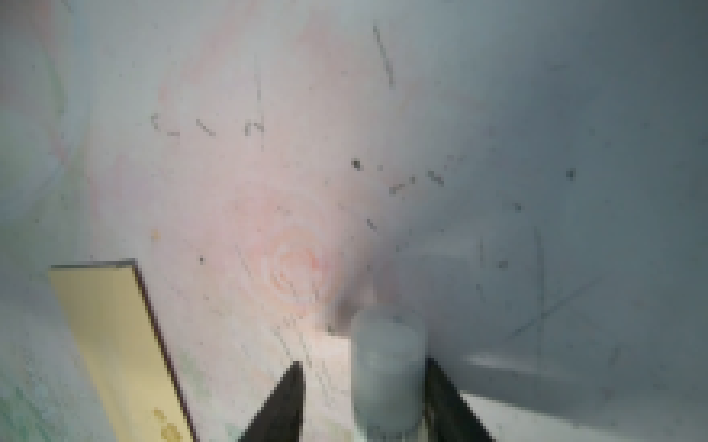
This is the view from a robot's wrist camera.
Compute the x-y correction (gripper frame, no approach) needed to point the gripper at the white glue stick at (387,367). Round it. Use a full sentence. You point straight at the white glue stick at (387,367) after moving 0.01 m right and 0.02 m up.
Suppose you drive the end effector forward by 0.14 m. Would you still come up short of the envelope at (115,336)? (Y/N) N
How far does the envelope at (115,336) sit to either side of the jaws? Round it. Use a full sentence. The lateral offset of the envelope at (115,336) from the gripper fingertips is 0.17 m left.
